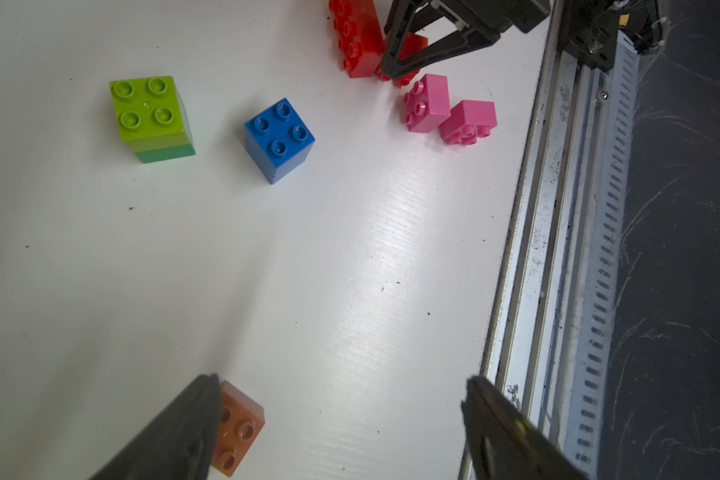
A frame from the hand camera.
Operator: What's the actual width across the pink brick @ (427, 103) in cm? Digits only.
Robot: 3.6
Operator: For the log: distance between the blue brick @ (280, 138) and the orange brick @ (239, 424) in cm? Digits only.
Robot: 15.4
